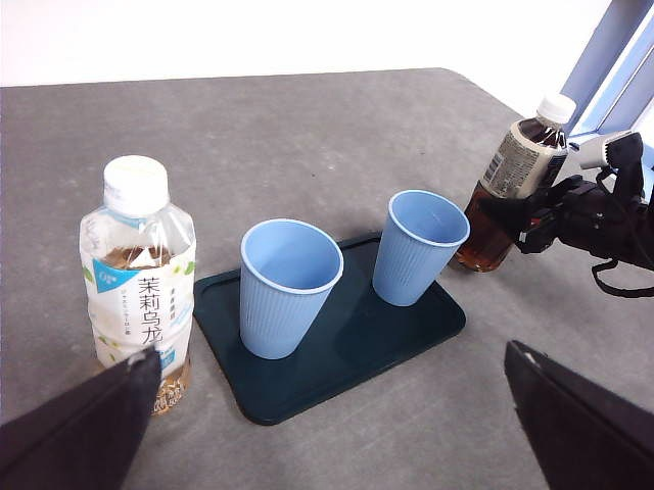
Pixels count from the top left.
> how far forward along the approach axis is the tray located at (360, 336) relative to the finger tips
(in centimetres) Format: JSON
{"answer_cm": 30.2}
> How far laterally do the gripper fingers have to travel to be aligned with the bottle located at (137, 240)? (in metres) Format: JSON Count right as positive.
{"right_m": -0.107}
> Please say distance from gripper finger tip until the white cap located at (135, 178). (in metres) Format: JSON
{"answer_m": 0.168}
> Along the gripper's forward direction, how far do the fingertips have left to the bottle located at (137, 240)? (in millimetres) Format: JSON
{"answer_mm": 131}
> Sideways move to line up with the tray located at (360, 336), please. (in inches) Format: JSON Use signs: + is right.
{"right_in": 1.0}
